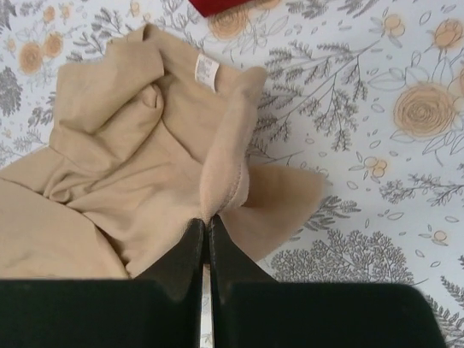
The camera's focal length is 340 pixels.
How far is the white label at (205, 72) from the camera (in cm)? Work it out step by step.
True span ~ 2.0 cm
Edges: (194, 71), (216, 74)
Span in the image = sqrt((216 - 194)**2 + (74 - 71)**2) = 22 px
Distance from the camera = focal length * true span / span in the image = 340 * 2.0 / 22 = 30.9 cm
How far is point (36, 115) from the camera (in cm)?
41.1
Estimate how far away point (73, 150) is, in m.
0.356
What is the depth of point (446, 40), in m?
0.239
